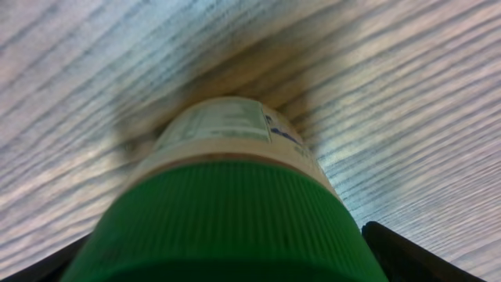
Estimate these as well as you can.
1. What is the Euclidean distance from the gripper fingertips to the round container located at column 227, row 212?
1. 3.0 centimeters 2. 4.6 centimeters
2
